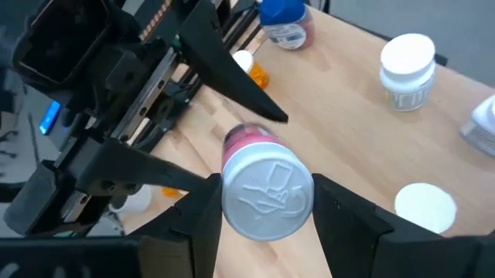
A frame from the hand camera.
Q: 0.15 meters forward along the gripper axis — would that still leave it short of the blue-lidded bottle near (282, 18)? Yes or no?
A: Yes
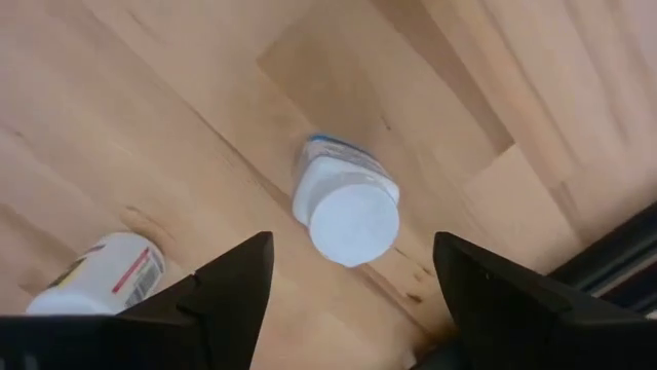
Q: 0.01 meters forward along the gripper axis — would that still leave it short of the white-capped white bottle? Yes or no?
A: Yes
